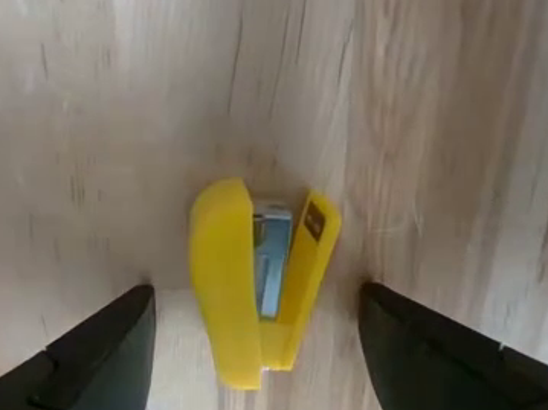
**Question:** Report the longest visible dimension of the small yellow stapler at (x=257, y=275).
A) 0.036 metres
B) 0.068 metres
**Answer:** A)

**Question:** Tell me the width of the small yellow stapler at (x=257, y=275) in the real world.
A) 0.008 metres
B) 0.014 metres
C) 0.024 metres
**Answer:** C)

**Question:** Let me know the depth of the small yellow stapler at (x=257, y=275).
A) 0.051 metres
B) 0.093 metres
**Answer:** B)

